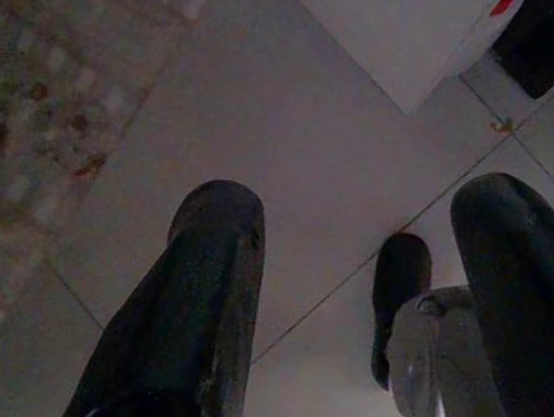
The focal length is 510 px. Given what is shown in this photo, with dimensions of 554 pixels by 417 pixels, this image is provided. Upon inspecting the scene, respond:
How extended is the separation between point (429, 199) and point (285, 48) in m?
0.268

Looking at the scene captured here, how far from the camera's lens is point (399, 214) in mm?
627

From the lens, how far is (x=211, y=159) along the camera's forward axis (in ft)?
2.196

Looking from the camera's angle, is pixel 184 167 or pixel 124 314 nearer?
pixel 124 314

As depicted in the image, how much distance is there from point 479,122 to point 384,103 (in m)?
0.121

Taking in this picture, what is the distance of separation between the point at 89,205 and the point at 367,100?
1.281 feet

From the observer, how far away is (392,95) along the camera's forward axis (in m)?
0.602

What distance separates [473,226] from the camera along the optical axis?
91 mm

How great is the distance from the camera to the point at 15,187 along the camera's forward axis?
0.714 meters

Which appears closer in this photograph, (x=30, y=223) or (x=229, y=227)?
(x=229, y=227)

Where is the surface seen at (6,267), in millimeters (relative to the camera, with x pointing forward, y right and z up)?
(719, -357, -76)

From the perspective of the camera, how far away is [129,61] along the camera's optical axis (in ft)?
2.255

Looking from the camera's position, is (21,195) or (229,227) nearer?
(229,227)

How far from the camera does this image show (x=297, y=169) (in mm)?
647

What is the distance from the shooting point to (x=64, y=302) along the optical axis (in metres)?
0.710

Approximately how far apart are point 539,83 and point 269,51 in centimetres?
33.9

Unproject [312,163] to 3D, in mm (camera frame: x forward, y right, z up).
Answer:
(643, 44, 58)

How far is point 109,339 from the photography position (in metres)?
0.066

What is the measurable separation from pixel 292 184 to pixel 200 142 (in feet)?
0.437

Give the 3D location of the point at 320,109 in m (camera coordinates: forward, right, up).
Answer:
(0.641, 0.056, 0.127)

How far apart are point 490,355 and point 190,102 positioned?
0.633 metres
